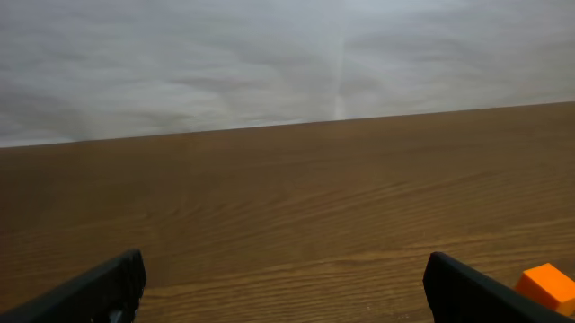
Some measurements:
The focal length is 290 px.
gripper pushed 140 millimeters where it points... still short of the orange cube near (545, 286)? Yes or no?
no
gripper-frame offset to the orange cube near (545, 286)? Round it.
right 8 inches / down 4 inches / forward 3 inches
